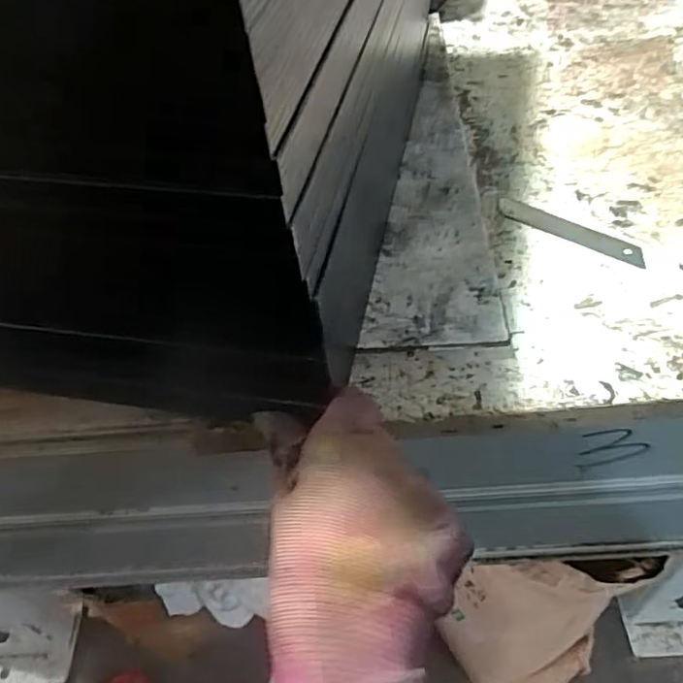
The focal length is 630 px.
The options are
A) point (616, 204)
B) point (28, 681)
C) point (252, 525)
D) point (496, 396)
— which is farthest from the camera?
point (28, 681)

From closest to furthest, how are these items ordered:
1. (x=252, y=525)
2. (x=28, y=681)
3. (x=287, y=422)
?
(x=287, y=422) < (x=252, y=525) < (x=28, y=681)

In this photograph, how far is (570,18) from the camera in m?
0.57

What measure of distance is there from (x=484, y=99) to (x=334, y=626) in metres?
0.42

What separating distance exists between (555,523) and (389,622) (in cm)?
31.3

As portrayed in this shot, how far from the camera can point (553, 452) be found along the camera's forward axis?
1.341ft

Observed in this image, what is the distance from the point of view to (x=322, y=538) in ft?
0.77

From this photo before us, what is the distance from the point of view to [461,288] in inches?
13.89

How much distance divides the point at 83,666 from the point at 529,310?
1060 mm

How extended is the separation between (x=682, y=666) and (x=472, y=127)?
99.0 centimetres

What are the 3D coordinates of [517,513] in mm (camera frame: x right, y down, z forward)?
(134, 131, 479)

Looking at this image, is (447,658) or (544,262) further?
(447,658)

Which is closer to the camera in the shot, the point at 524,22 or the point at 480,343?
the point at 480,343

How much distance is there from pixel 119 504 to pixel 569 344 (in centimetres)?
32.3

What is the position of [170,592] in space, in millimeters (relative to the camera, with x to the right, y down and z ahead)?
(-213, 313, 783)

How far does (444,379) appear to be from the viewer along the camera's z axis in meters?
0.33

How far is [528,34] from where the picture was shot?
0.56 metres

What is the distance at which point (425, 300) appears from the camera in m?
0.35

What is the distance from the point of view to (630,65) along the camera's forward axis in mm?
511

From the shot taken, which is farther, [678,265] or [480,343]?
[678,265]

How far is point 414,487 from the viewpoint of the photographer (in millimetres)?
244

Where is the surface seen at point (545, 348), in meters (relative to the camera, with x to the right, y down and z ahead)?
(0.110, 0.004, 0.338)

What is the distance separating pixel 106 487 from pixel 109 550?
11.6 cm
